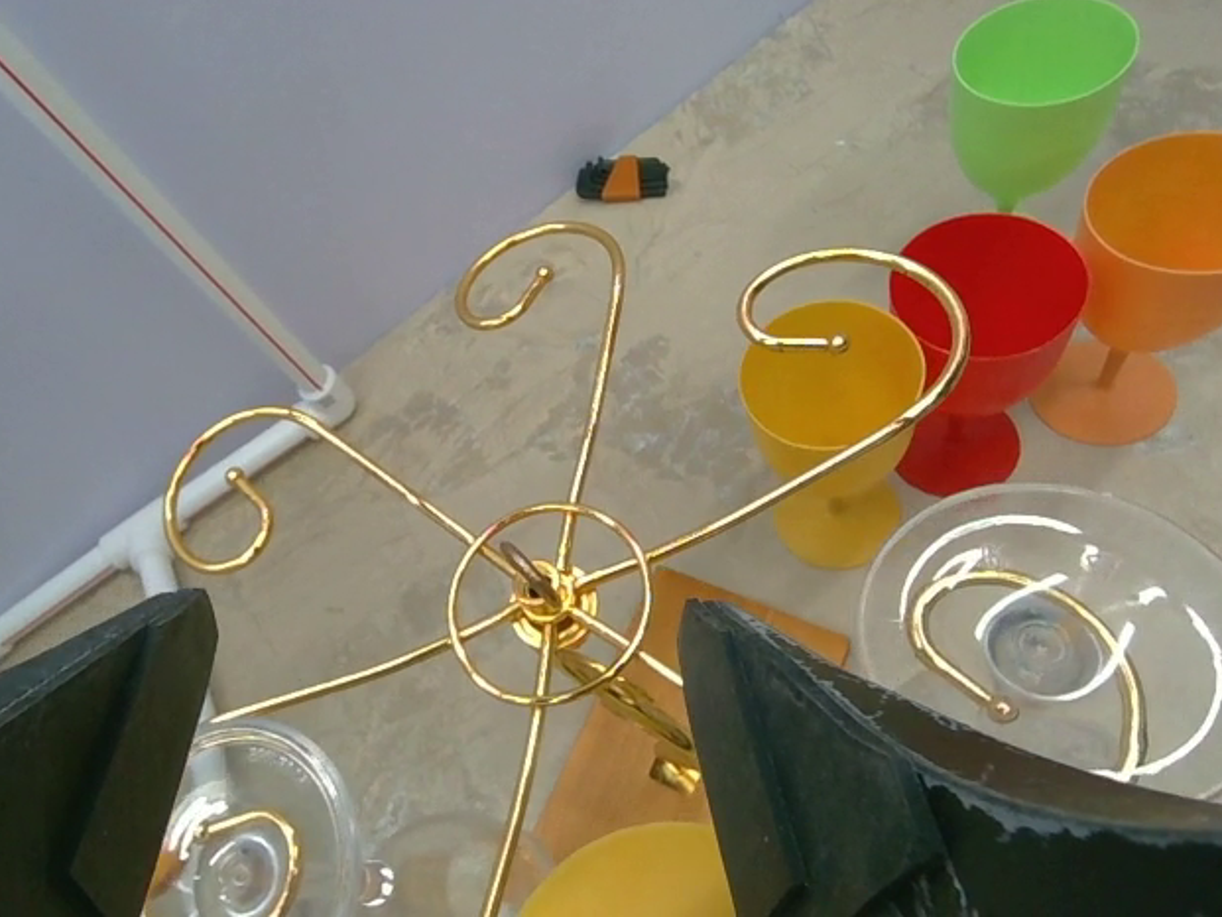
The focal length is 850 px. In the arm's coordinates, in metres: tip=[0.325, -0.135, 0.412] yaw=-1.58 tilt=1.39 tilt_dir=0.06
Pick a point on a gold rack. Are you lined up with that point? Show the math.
Gold rack: at (546, 611)
Where the gripper would land if lowered vertically: (718, 832)
Error right in the picture ≈ -0.004 m
Error up in the picture ≈ 0.025 m
Picture right, in the arm's axes = (cos(yaw), sin(yaw)) = (cos(-1.58), sin(-1.58)) = (-0.009, -1.000)
Picture up, in the arm's axes = (-sin(yaw), cos(yaw)) = (1.000, -0.009)
Move = error right × picture right + error up × picture up = -0.004 × (-0.009, -1.000) + 0.025 × (1.000, -0.009) = (0.025, 0.004) m
Target = tip + move = (0.325, -0.135) + (0.025, 0.004) = (0.350, -0.131) m
Length of the move = √(0.025² + 0.004²) = 0.025 m
Lined up (within 0.02 m)? 0.025 ≥ 0.02, so no
